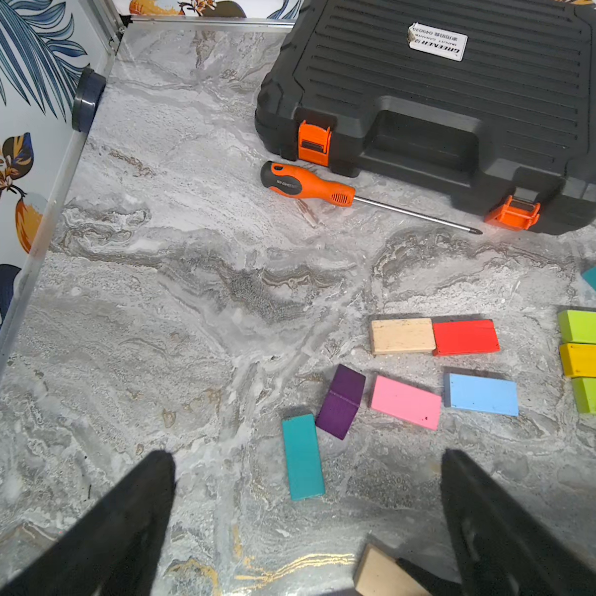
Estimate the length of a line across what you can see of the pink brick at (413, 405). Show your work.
Actual size ≈ 6.0 cm
Edges: (373, 391), (439, 414)
Apparent size = √((439 - 373)² + (414 - 391)²) = 70 px
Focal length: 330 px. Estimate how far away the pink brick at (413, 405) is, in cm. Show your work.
Distance from the camera = focal length × actual size / apparent size = 330 × 6.0 / 70 = 28.3 cm
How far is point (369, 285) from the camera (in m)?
0.358
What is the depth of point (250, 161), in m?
0.418
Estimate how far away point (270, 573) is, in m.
0.273
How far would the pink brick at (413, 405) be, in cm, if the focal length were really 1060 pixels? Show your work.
Distance from the camera = focal length × actual size / apparent size = 1060 × 6.0 / 70 = 90.9 cm
